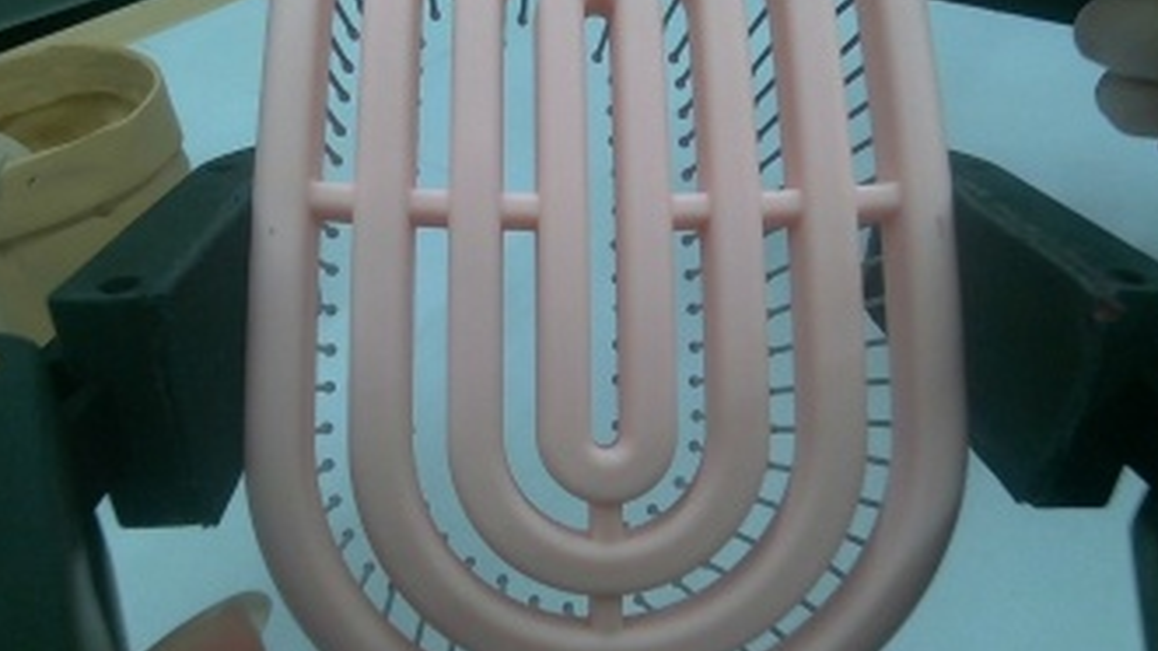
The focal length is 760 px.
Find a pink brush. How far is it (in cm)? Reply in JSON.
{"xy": [488, 523], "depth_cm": 7.6}
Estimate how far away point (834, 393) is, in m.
0.080
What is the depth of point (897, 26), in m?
0.089
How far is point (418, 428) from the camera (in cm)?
21.5
